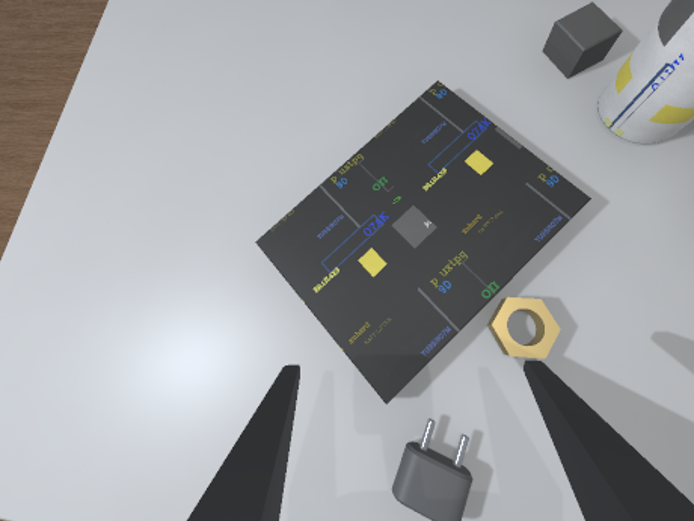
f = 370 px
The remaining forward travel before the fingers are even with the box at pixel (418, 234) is 4 in.
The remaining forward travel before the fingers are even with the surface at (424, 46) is 9 in.
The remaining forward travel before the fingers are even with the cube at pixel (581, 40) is 7 in.
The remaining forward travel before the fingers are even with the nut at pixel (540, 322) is 3 in.
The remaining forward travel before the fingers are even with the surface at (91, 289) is 5 in.
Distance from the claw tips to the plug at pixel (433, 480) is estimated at 4 in.
